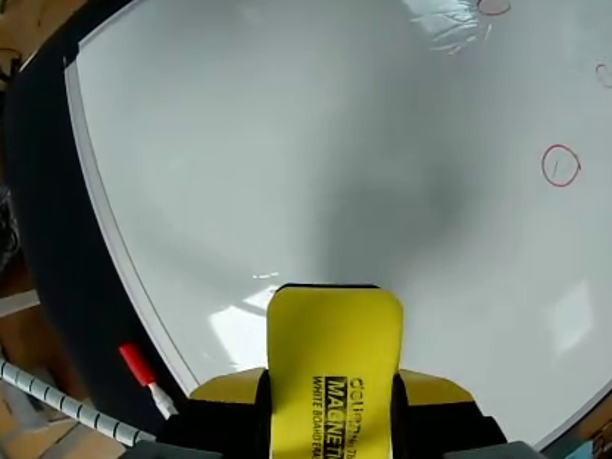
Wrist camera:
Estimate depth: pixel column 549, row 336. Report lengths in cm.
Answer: 19.0cm.
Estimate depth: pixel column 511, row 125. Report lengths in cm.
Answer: 18.9cm.
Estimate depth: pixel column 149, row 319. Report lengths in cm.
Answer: 21.0cm.
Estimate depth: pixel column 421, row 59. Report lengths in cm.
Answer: 19.2cm.
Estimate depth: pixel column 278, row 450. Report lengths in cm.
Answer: 9.3cm.
